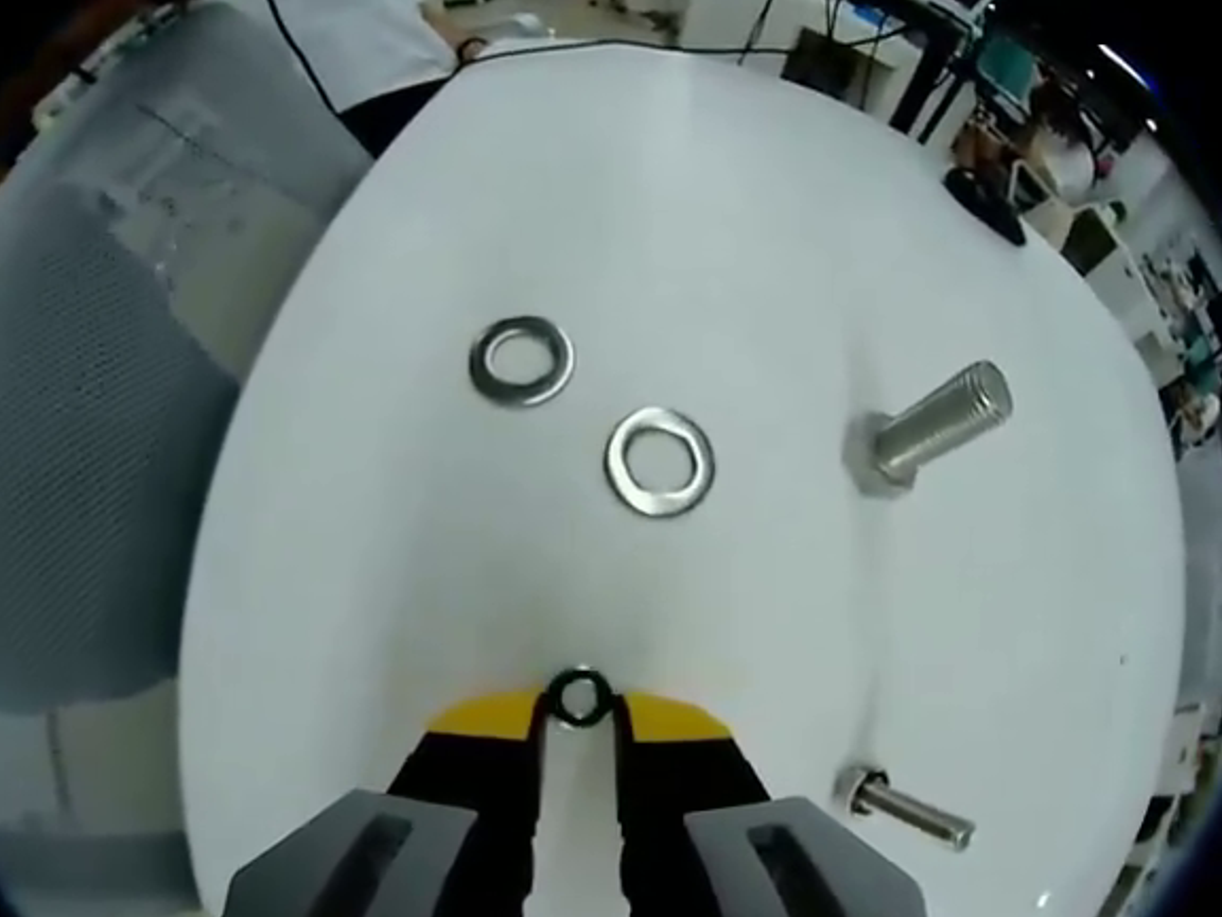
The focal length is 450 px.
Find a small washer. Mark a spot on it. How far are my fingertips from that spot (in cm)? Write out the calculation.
Where the fingertips would meet: at (575, 704), depth ≈ 12.5 cm
Small washer: at (512, 393), depth ≈ 14.4 cm
Forward = object depth − fingertip depth = 14.4 − 12.5 = 1.9 cm
Right of the fingertips ≈ -2.0 cm
Down from the fingertips ≈ -9.6 cm
Straight-line distance = √(forward² + right² + down²) = √(1.9² + (-2.0)² + (-9.6)²) = 10.0 cm
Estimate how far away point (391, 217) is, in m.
0.17
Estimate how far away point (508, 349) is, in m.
0.15
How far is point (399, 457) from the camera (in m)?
0.14
